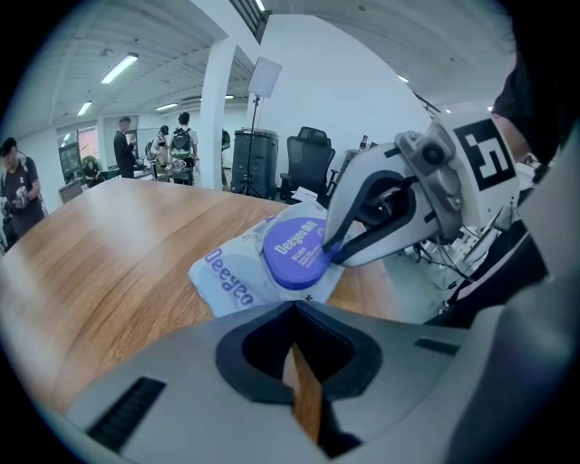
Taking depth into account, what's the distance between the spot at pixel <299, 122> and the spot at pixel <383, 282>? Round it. 2.6m.
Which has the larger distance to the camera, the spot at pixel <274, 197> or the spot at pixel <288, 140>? The spot at pixel <274, 197>.
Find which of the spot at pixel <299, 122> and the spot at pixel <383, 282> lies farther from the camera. The spot at pixel <299, 122>.
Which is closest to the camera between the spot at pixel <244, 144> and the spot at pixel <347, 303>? The spot at pixel <347, 303>.
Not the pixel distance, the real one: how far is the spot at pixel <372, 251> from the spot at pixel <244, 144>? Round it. 2.0m.
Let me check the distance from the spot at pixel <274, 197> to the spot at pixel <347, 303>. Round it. 2.3m.
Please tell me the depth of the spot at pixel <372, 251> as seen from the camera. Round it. 0.1m.
